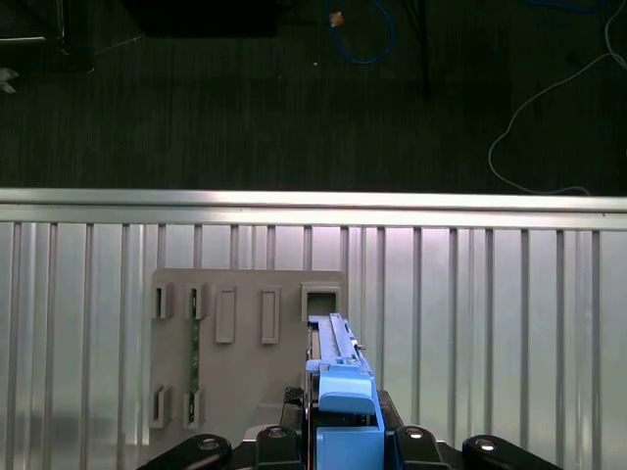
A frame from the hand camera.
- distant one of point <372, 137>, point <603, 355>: point <372, 137>
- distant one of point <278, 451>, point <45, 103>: point <45, 103>
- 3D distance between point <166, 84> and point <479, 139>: 1.0 meters
